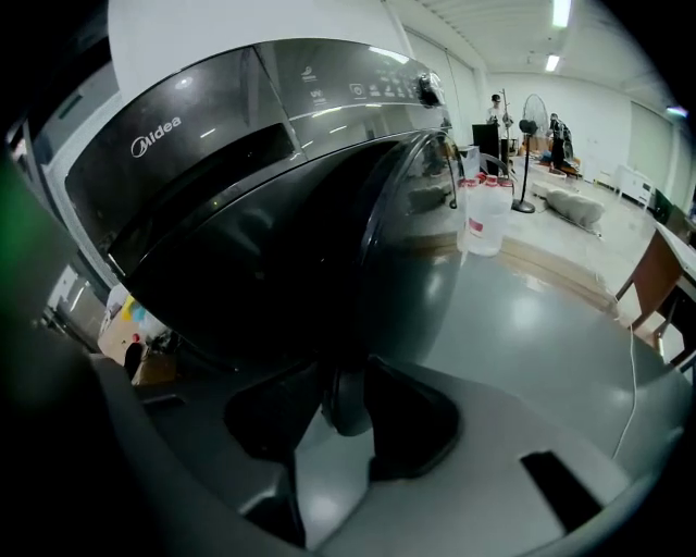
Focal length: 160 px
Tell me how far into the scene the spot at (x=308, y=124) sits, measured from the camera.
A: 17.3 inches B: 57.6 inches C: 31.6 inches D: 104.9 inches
C
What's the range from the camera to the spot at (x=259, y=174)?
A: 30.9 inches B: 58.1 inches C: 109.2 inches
A
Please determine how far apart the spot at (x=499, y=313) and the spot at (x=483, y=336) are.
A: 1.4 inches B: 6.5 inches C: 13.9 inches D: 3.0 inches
B
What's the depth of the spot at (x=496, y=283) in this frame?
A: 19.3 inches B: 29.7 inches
B
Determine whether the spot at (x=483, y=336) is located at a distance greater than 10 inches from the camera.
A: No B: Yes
B
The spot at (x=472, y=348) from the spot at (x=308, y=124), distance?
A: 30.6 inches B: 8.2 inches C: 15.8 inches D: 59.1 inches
D
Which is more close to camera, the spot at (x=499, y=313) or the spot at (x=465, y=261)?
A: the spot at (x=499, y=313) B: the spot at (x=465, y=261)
A
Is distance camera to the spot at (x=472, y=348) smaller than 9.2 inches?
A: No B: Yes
A
